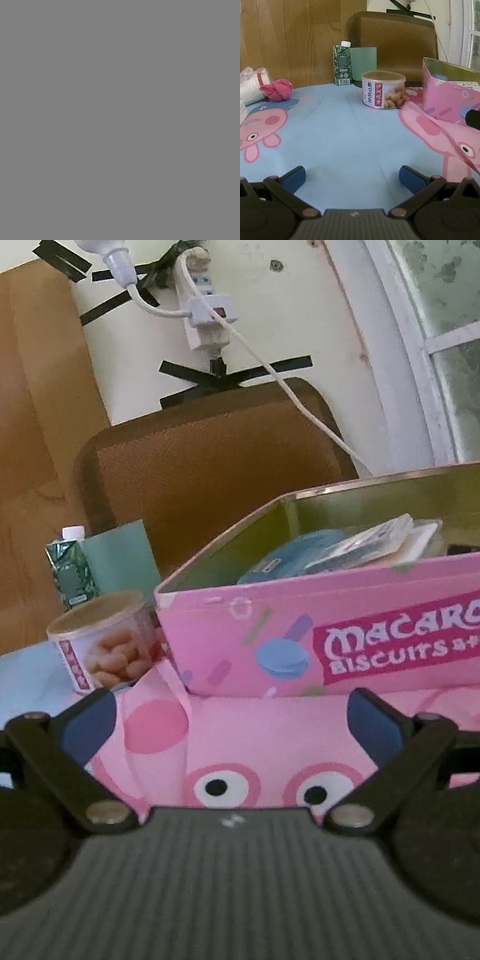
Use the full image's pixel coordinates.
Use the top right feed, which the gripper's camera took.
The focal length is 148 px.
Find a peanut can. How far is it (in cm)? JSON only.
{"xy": [382, 92], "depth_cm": 24.0}
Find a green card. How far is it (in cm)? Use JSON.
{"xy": [364, 62], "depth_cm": 39.3}
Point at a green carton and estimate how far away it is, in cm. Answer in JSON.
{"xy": [343, 66], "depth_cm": 38.5}
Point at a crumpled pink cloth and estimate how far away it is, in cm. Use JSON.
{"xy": [277, 90], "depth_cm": 29.7}
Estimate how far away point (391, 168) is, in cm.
15.1
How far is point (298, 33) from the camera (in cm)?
35.7
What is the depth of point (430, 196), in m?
0.065
